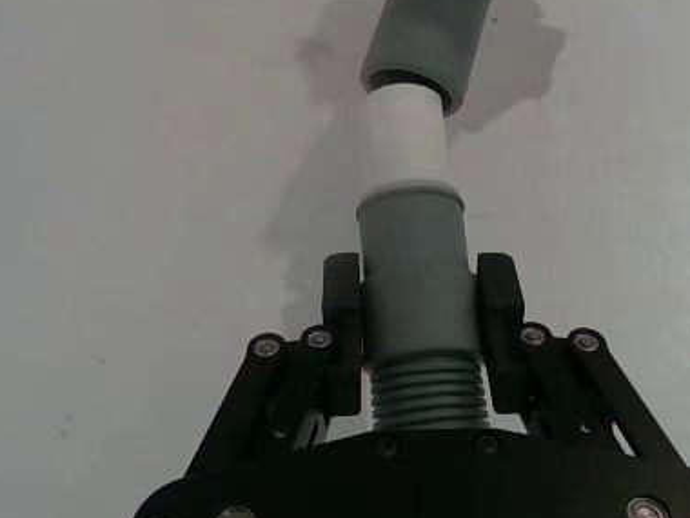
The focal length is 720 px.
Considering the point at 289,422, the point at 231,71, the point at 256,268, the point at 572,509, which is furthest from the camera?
the point at 231,71

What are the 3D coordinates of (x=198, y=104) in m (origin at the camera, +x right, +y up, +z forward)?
(-0.060, 0.064, 0.294)

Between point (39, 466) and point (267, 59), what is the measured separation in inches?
6.82

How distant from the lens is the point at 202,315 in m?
0.258

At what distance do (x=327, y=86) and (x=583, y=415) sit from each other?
18.7 cm

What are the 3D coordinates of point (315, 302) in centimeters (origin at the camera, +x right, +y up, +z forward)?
(-1.0, -1.5, 25.2)

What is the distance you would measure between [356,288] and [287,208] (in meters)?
0.109

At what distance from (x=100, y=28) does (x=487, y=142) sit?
0.184m

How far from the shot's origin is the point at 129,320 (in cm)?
26.2

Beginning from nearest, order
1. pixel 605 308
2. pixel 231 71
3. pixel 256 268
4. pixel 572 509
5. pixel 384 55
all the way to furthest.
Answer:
pixel 572 509, pixel 384 55, pixel 605 308, pixel 256 268, pixel 231 71

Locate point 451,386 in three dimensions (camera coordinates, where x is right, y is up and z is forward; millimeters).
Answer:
(23, -27, 154)

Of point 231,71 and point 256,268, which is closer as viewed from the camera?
point 256,268

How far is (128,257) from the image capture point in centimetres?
27.2

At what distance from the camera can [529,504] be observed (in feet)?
0.368

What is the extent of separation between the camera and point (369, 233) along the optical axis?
170 millimetres

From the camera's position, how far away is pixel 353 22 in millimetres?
296

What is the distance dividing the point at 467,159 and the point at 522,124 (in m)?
0.024

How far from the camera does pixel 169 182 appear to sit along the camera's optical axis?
282mm

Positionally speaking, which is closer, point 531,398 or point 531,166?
point 531,398

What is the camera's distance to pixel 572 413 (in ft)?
0.455

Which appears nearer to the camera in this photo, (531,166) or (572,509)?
(572,509)

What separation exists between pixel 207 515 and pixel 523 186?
175 mm

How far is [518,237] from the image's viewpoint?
0.246 metres
